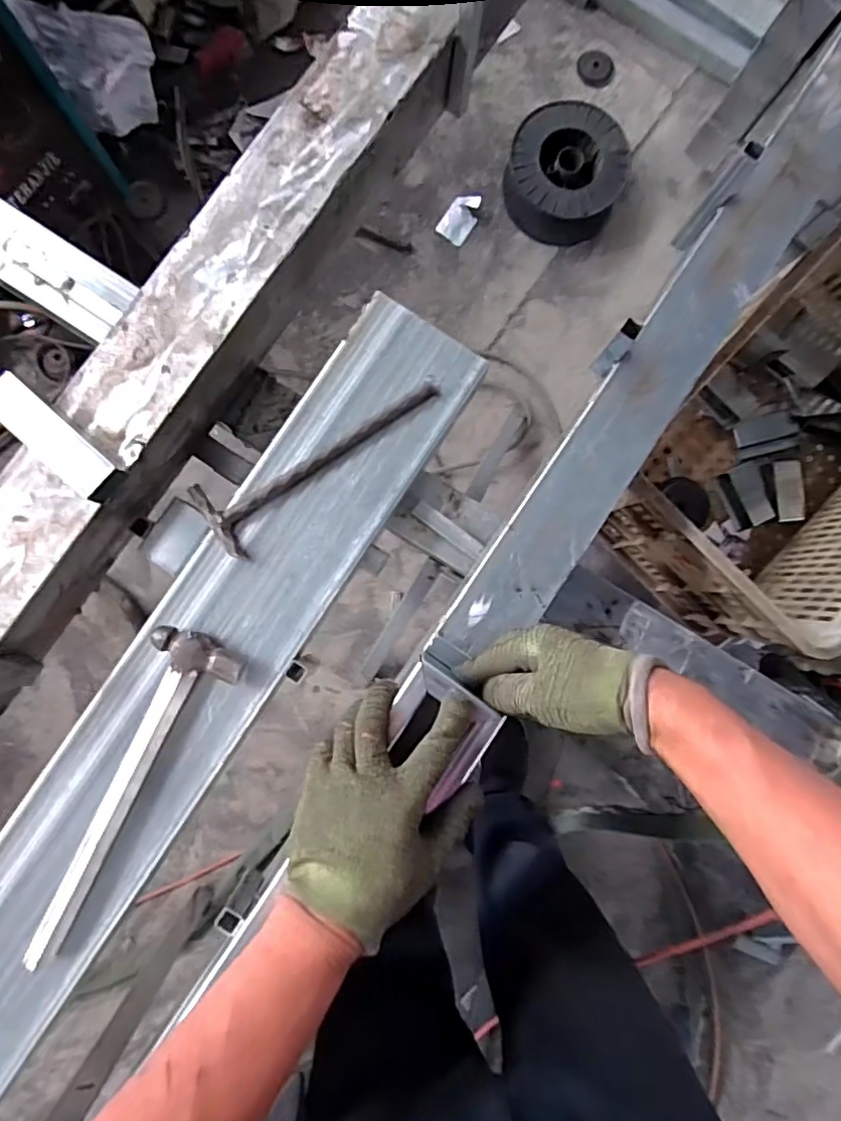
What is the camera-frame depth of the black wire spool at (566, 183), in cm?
130.4
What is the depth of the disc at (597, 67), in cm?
135.6
